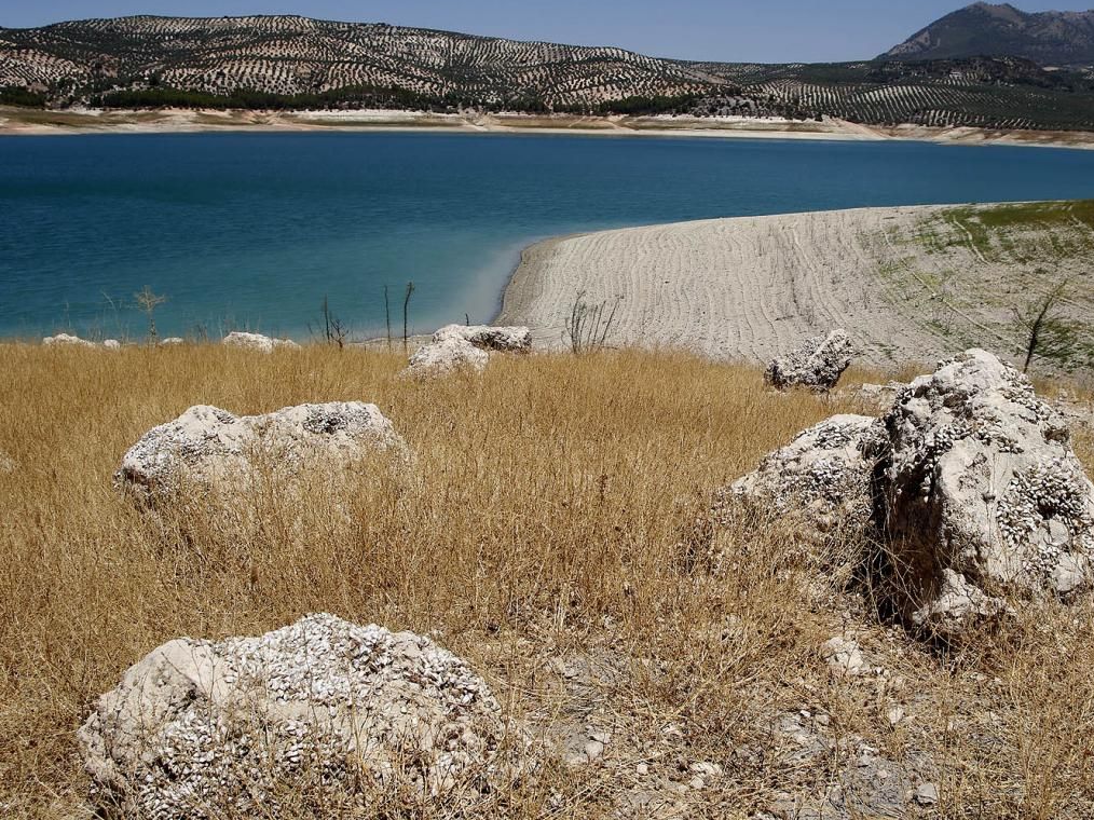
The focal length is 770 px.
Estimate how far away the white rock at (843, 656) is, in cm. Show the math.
Edge pixels: (834, 636), (855, 675)
Physical size: about 18.5 cm
Apparent size = sqrt((855 - 834)^2 + (675 - 636)^2) = 44 px
Distance = focal length * physical size / apparent size = 770 * 18.5 / 44 = 323.8 cm
